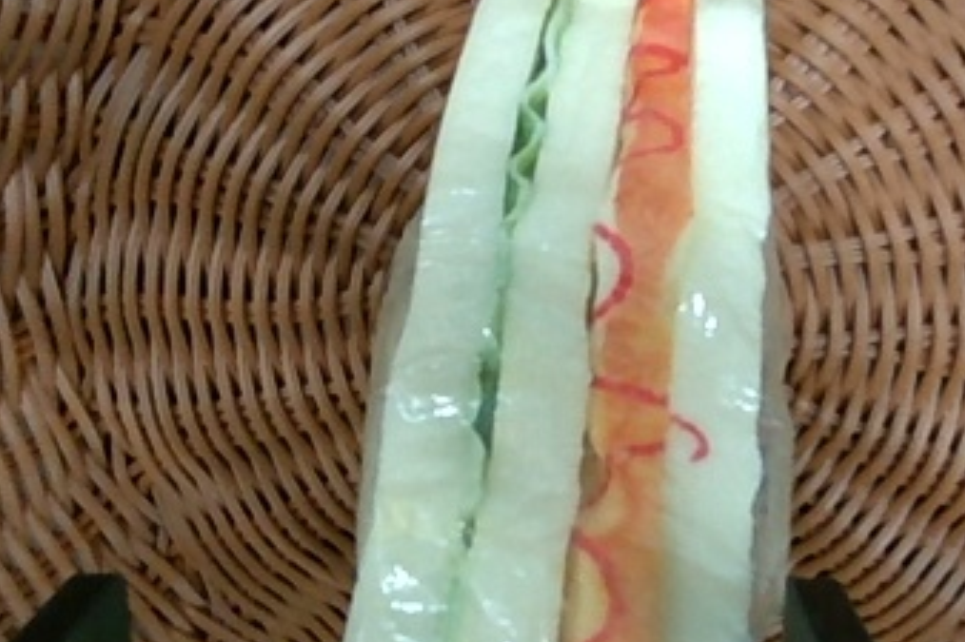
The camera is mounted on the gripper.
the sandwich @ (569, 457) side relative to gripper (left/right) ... right
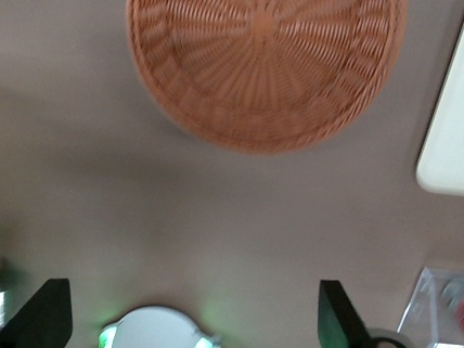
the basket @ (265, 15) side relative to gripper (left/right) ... right
